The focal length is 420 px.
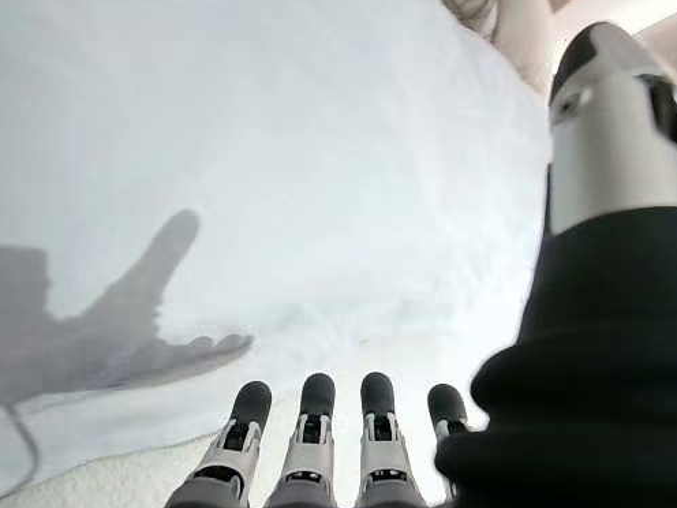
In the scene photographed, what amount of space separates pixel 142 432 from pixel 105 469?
0.096 feet

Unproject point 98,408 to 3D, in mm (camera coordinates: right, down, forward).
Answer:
(-124, 81, 213)

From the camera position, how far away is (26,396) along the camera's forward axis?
20.7 centimetres

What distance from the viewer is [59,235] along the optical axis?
22.4 centimetres

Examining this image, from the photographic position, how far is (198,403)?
22.8cm

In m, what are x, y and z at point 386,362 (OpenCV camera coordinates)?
(0.035, 0.080, 0.300)

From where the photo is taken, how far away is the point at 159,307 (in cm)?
23.1

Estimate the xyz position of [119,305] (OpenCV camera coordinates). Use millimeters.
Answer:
(-118, 28, 224)

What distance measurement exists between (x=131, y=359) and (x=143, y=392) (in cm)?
1.9

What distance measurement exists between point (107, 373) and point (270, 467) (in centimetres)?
10.4

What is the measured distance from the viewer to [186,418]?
225mm

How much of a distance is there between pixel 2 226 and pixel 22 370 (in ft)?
0.245

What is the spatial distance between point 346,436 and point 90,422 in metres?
0.147

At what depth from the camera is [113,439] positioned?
0.214 metres

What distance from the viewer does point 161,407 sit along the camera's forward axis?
222 mm

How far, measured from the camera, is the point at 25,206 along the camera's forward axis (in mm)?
223

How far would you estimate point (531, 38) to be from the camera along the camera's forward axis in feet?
4.224
